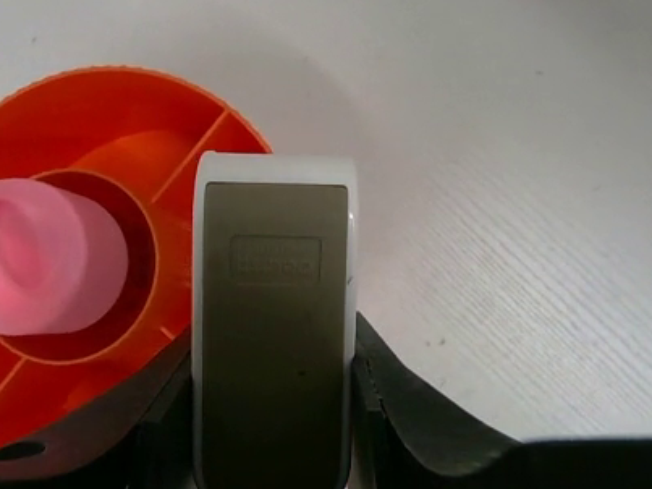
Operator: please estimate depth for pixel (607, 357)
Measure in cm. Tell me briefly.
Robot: The camera sees pixel (607, 357) at a depth of 29.6 cm.
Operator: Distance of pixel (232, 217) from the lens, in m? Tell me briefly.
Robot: In this image, the depth of pixel (232, 217) is roughly 0.106 m.
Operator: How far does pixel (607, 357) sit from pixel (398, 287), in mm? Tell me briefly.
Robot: Pixel (607, 357) lies at a distance from pixel (398, 287) of about 100 mm.
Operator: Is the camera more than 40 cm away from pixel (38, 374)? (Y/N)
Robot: N
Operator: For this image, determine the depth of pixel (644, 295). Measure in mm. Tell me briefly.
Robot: From where the picture was taken, pixel (644, 295) is about 298 mm away.
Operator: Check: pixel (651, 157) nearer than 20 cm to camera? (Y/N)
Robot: N
